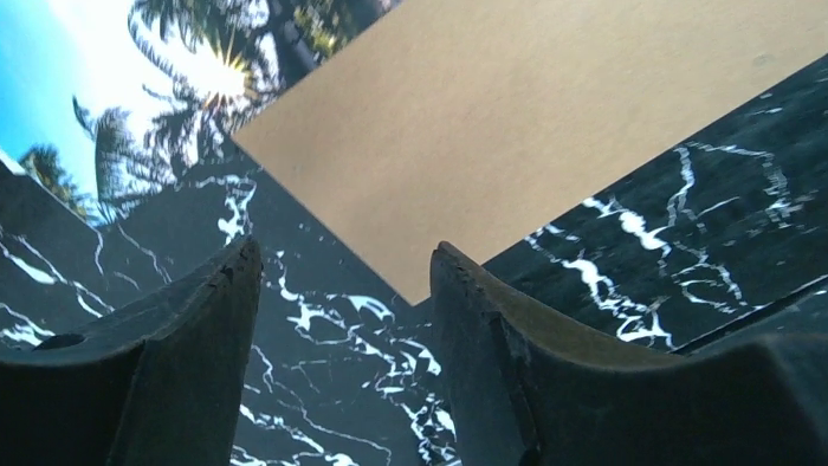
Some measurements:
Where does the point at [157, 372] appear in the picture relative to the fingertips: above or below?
below

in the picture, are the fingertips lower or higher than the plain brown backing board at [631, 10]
lower

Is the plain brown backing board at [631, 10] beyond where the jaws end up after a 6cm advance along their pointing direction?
yes

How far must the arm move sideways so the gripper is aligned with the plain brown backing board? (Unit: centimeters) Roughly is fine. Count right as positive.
+11

